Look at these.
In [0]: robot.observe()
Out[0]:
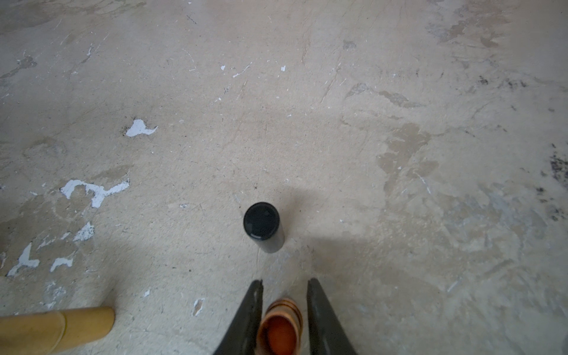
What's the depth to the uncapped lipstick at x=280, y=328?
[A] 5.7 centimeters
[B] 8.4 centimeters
B
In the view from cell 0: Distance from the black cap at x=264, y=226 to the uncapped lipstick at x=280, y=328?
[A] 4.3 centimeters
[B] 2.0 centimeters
A
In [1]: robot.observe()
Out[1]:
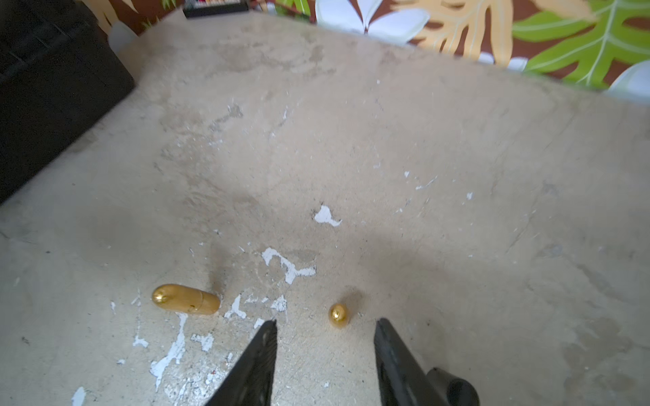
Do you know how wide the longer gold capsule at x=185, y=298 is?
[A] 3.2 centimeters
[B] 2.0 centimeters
B
